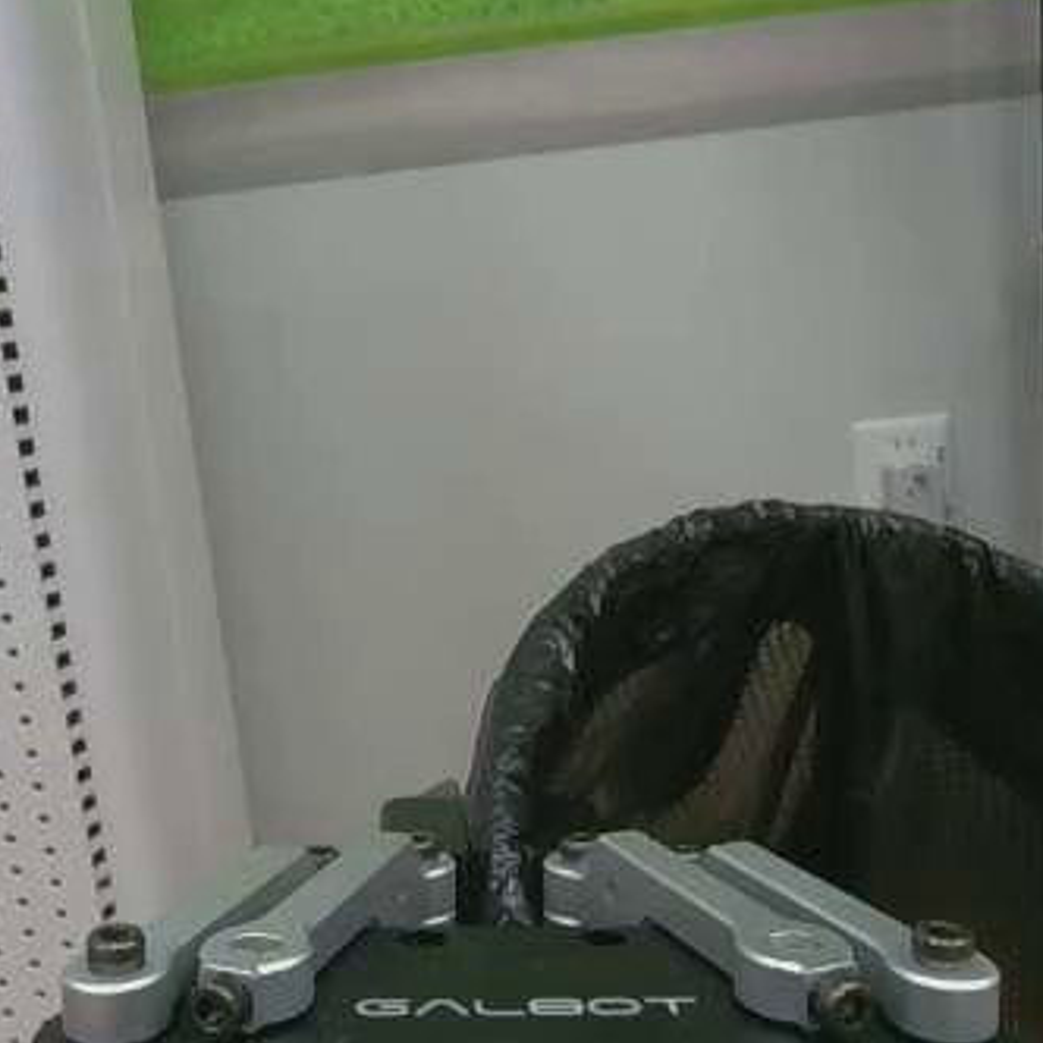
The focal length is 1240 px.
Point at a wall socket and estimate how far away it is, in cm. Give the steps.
Location: (896, 453)
Opposite edges: (856, 471), (951, 467)
Apparent size = sqrt((951 - 856)**2 + (471 - 467)**2) = 95 px
Real size ~ 7.9 cm
Depth = focal length * real size / apparent size = 1240 * 7.9 / 95 = 103.1 cm
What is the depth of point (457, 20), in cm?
100.9
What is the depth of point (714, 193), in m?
1.039
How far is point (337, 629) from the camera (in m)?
1.119
